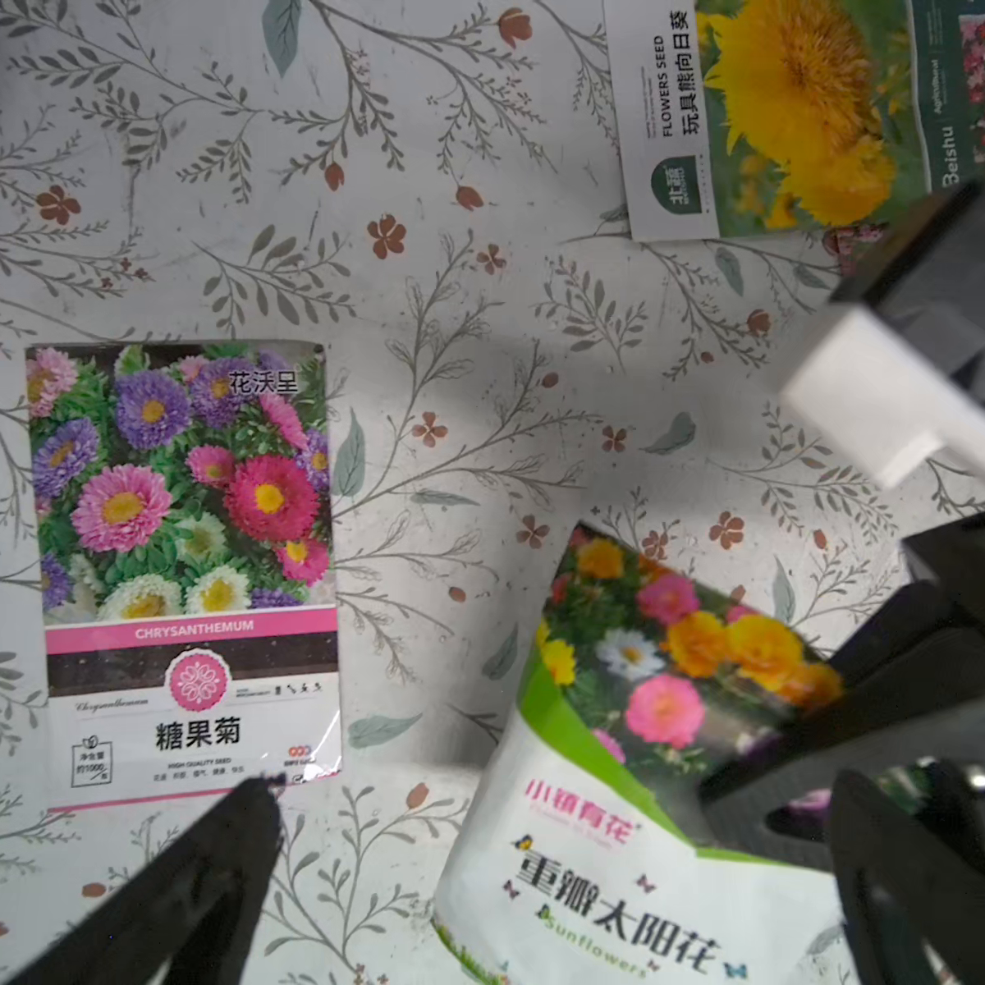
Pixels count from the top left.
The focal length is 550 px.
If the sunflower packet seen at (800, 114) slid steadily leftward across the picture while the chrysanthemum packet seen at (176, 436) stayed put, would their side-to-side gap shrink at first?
yes
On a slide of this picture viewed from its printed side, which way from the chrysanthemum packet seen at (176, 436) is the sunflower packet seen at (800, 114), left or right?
right
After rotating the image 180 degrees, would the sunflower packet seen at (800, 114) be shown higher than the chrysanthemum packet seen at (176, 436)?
no
